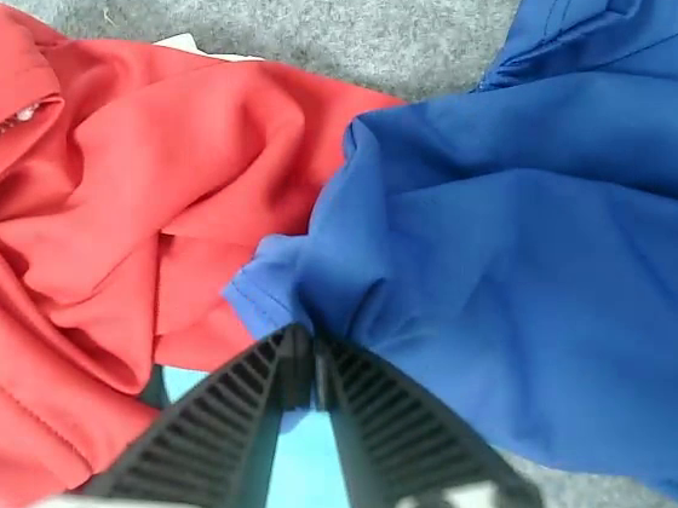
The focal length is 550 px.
Q: I'm trying to tell which is farther from the camera, the surface at (446, 446) or the surface at (260, 323).
A: The surface at (260, 323), by depth.
Q: How far away does the surface at (7, 81) sit from the point where this was shot?
A: I'd say 0.162 m.
Q: Check which of the surface at (367, 373) and the surface at (50, 283) is farther from the camera.
A: Looks like the surface at (50, 283).
Q: the depth at the surface at (613, 79)?
A: Approximately 0.171 m.
